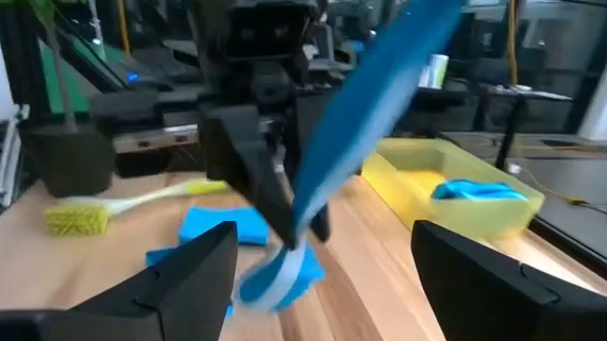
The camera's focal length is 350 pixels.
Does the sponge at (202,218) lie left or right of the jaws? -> For the sponge at (202,218), it's left.
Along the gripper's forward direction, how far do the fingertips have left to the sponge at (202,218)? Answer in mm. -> Roughly 290 mm.
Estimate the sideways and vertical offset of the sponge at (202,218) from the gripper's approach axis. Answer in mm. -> Move the gripper 132 mm to the left and 149 mm down.
